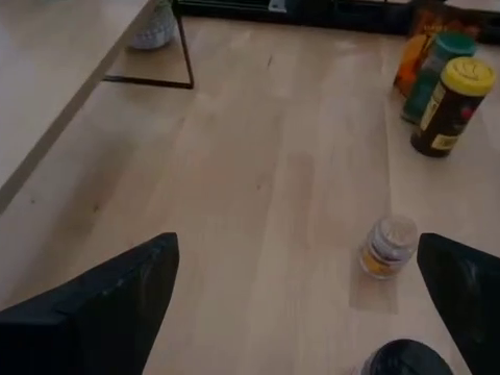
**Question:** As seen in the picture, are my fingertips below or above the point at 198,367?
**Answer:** above

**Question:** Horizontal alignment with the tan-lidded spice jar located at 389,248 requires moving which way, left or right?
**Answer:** right

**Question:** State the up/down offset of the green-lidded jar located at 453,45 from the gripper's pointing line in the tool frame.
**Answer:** up by 8.0 cm

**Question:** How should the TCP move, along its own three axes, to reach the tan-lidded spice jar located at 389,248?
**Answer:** right by 8.9 cm / down by 8.6 cm / forward by 15.2 cm

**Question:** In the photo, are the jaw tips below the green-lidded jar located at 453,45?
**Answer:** yes

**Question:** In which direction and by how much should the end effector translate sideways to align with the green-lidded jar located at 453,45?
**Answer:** right by 19.0 cm

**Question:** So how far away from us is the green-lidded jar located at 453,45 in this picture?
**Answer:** 36.5 cm

